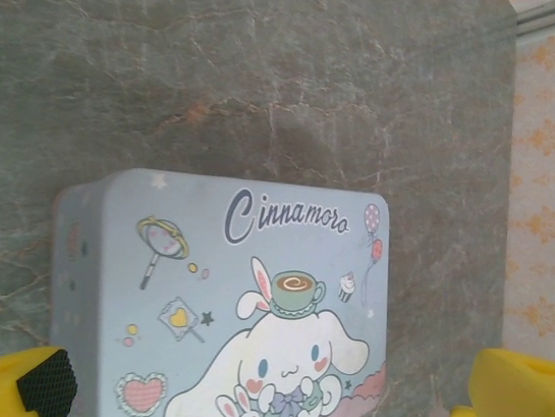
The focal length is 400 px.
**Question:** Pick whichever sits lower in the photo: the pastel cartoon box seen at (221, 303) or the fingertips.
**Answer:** the fingertips

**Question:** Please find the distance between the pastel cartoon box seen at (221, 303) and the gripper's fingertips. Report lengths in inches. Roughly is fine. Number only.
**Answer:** 3

